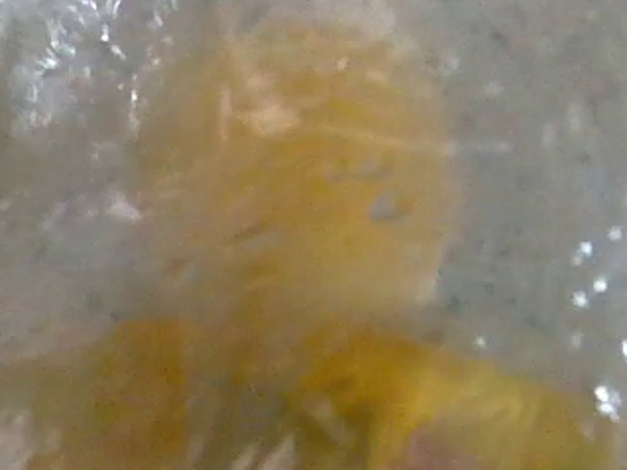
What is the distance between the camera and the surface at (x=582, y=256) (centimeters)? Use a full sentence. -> The surface at (x=582, y=256) lies at roughly 9.2 cm from the camera.
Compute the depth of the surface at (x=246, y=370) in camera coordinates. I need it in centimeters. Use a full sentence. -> The distance from the camera to the surface at (x=246, y=370) is 8.9 cm.
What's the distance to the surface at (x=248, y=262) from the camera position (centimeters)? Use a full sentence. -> The surface at (x=248, y=262) is at a depth of 9.0 cm.
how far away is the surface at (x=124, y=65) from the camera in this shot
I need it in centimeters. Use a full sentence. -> The surface at (x=124, y=65) sits 9.3 cm from the camera.
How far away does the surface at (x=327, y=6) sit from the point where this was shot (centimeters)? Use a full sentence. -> The estimated depth of the surface at (x=327, y=6) from the camera is 9.1 cm.
